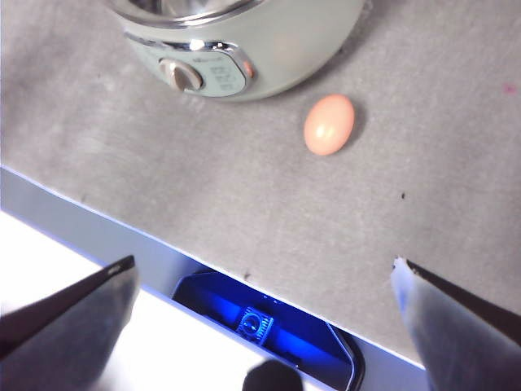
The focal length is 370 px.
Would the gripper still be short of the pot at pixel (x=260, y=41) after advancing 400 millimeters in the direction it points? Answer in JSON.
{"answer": false}
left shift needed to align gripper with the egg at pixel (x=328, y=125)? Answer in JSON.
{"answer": false}
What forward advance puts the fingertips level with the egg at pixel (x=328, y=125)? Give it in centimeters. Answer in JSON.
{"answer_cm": 21.4}
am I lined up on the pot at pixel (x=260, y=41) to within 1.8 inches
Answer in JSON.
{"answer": false}
